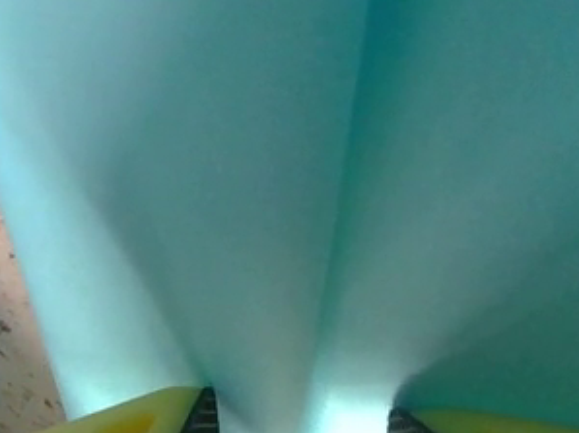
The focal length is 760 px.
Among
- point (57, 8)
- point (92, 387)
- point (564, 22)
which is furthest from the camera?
point (92, 387)

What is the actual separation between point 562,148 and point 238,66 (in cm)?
3.2

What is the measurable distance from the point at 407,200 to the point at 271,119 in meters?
0.016

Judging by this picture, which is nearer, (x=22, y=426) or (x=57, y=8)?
(x=57, y=8)

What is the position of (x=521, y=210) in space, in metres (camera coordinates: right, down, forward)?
(0.021, -0.001, 0.069)

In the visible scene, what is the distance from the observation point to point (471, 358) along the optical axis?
81 mm

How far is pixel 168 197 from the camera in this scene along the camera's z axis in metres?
0.089

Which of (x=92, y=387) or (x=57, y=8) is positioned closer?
(x=57, y=8)

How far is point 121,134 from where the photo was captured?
3.46 inches

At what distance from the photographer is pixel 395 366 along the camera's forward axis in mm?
86

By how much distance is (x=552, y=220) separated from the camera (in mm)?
68

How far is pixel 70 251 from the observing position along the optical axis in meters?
0.104

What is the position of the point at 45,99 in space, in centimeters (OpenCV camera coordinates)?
(-2.9, -1.4, 9.2)

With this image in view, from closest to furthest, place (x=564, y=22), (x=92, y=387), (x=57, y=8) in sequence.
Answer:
(x=564, y=22)
(x=57, y=8)
(x=92, y=387)

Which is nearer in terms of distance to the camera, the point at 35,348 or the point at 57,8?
the point at 57,8

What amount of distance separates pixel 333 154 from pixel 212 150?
14 millimetres

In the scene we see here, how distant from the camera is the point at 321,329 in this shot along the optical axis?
0.089 metres

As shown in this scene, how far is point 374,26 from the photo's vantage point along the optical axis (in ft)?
0.217

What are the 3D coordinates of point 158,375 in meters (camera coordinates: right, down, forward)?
(-0.018, 0.022, 0.109)

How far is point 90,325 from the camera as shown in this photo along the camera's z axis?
0.111 metres

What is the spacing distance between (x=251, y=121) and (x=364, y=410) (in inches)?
1.49

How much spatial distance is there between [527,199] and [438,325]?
19mm
